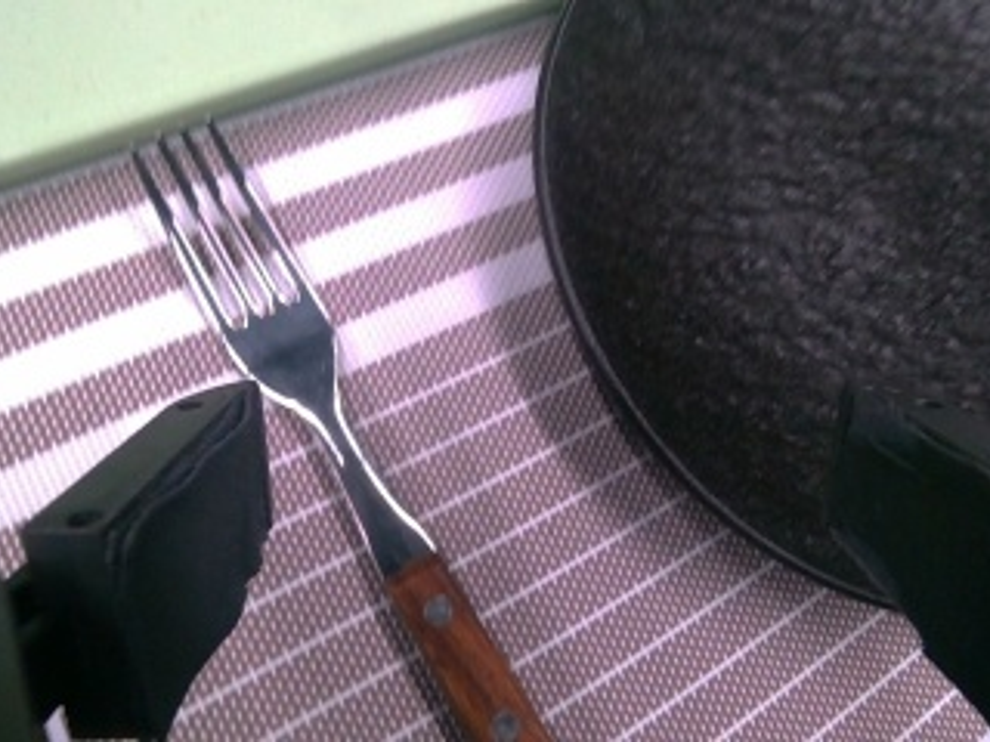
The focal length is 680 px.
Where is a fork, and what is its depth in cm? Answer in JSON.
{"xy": [249, 282], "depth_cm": 15.6}
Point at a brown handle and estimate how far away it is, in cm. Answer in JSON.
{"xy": [437, 595], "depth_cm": 14.1}
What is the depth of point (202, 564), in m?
0.075
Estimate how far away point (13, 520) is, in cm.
13.7
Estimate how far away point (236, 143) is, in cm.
16.4
